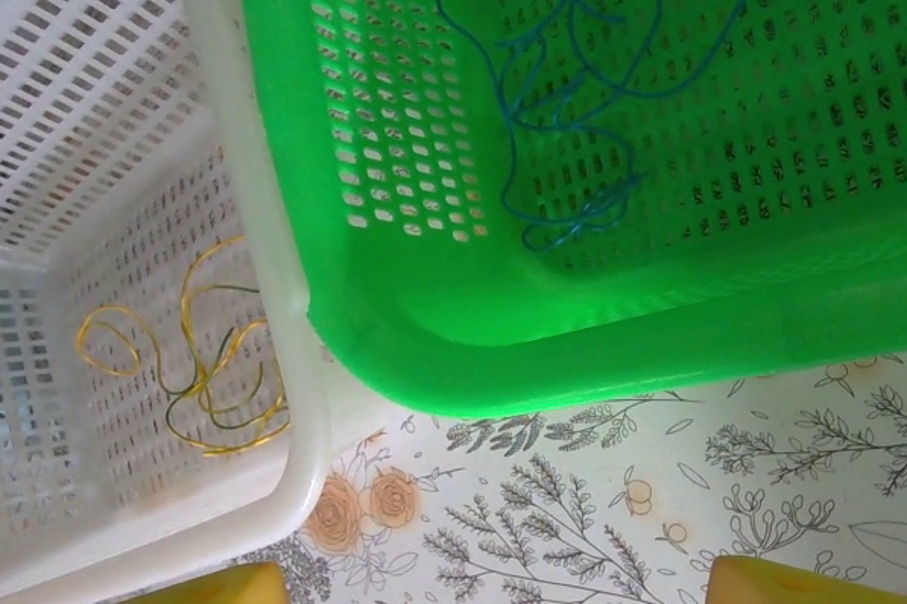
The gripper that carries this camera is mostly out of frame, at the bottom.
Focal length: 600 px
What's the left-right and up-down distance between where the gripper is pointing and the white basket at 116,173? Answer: left 232 millimetres; up 24 millimetres
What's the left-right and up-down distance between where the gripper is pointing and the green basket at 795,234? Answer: right 102 millimetres; up 27 millimetres
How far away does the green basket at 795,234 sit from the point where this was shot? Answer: roughly 198 millimetres
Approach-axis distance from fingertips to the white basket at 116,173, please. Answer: roughly 314 millimetres
